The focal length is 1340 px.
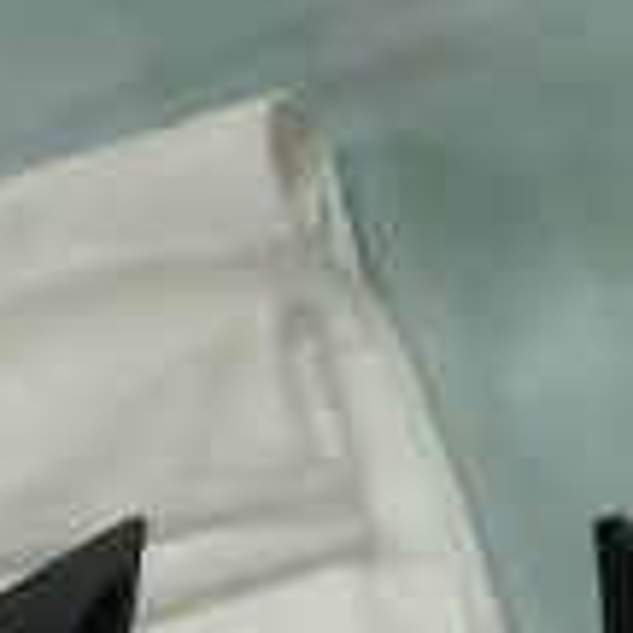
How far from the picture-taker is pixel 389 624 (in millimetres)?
258

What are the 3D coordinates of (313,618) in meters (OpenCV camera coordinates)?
(-0.001, 0.059, 0.264)

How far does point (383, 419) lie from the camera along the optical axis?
259 mm

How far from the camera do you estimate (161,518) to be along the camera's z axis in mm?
278

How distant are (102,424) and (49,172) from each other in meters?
0.055

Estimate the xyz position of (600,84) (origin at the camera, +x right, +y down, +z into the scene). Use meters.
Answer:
(0.052, -0.042, 0.244)

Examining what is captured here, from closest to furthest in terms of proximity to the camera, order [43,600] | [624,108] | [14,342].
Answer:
[43,600]
[624,108]
[14,342]

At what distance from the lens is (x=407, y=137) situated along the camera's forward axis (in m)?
0.258

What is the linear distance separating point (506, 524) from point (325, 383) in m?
0.045

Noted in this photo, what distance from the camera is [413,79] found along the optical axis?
25.8 cm

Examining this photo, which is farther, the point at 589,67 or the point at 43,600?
the point at 589,67

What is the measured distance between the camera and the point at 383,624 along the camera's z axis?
0.847ft

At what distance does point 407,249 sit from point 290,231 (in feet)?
0.082

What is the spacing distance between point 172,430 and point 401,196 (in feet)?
0.223

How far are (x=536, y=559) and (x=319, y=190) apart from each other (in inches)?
3.24

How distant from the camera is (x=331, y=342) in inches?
10.37

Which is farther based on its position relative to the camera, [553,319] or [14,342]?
[14,342]

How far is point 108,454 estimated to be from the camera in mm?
283

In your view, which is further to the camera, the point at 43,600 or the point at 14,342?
the point at 14,342

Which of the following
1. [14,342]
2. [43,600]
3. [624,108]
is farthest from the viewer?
[14,342]

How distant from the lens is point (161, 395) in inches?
10.96

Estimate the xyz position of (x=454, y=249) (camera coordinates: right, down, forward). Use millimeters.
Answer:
(26, -13, 254)
